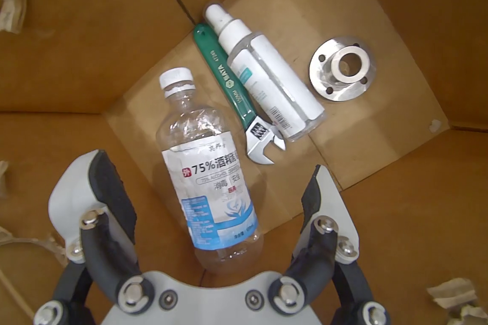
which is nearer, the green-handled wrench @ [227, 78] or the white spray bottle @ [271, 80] The white spray bottle
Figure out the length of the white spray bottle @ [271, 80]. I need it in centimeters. 14.4 cm
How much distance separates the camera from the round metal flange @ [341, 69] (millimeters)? 182 mm
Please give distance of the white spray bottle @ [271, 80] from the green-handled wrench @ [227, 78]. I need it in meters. 0.049 m
